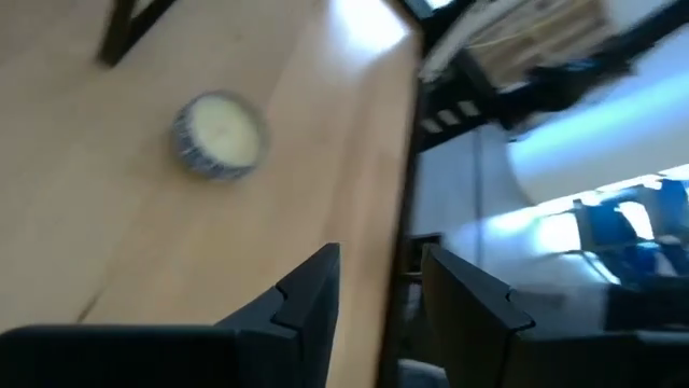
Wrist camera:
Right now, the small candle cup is 17 centimetres from the gripper tips.
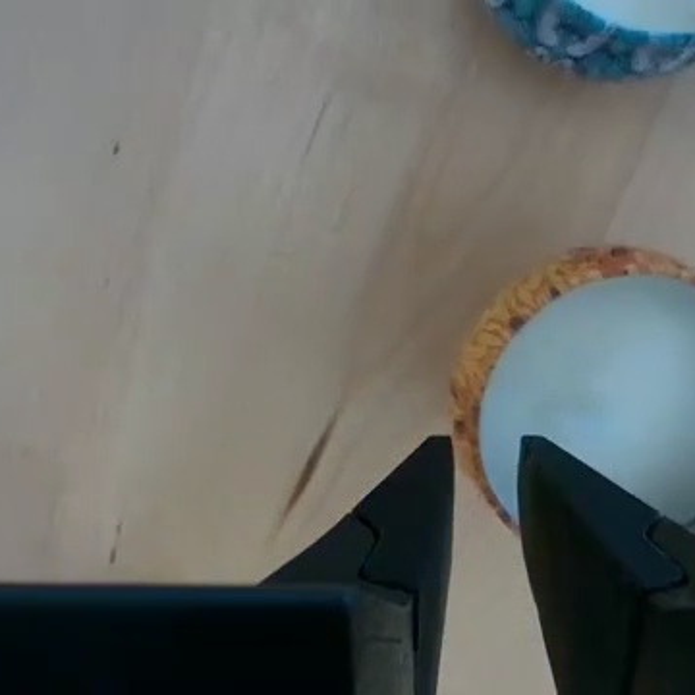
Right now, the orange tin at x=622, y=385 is 3 centimetres from the gripper tips.
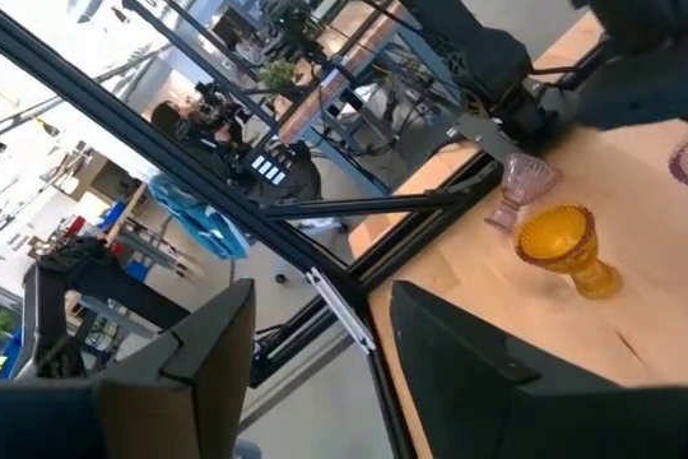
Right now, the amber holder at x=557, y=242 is 34 centimetres from the gripper tips.
